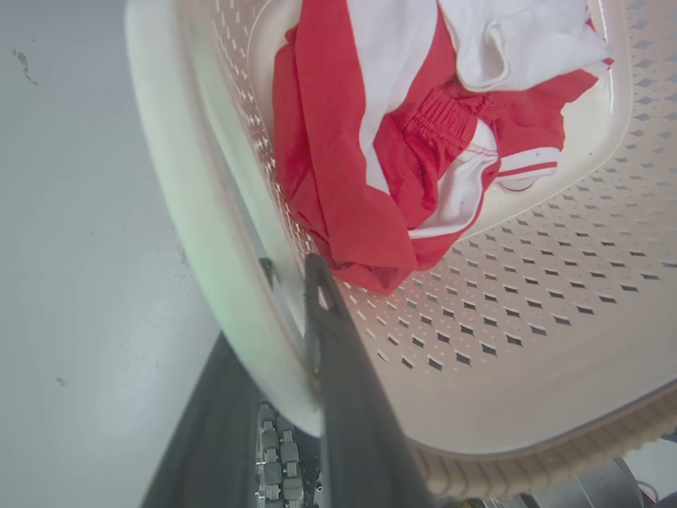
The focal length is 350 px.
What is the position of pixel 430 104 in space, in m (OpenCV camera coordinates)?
(0.050, -0.082, 0.194)

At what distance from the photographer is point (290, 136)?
7.23 inches

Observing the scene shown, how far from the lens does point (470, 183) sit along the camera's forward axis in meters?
0.222

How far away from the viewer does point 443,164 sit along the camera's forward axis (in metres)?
0.204

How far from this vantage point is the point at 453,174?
0.217m

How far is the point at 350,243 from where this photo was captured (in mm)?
190

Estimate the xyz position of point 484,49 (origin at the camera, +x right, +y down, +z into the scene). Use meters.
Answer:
(0.076, -0.108, 0.185)

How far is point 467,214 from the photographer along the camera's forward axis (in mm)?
230

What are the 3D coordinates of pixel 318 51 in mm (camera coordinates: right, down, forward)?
(-10, -98, 163)

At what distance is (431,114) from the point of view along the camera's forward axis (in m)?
0.196

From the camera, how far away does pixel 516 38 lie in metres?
0.189

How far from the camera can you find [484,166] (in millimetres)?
222
